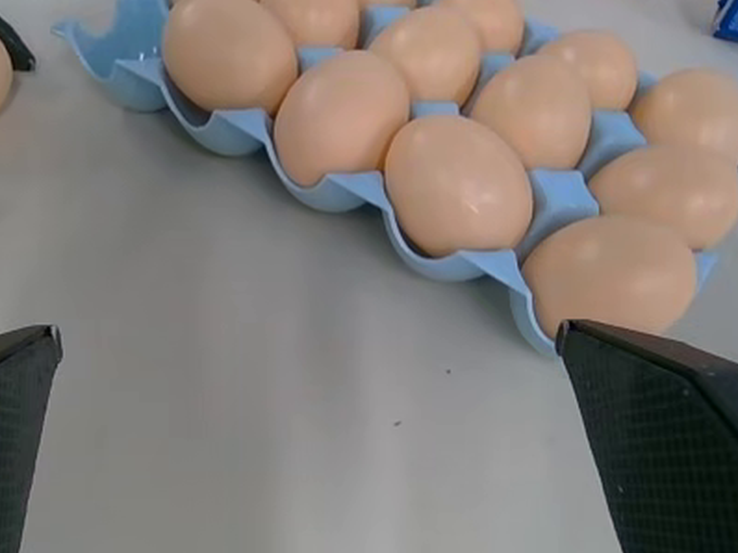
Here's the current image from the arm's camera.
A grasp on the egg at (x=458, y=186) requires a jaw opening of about 4 cm.
